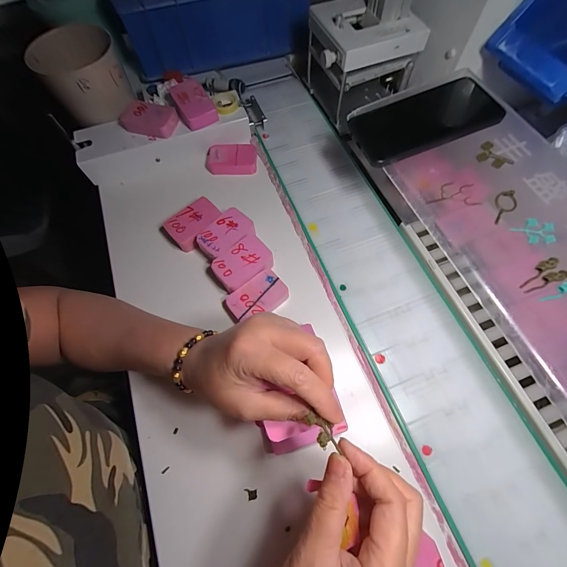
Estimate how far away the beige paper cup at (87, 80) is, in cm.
43.5
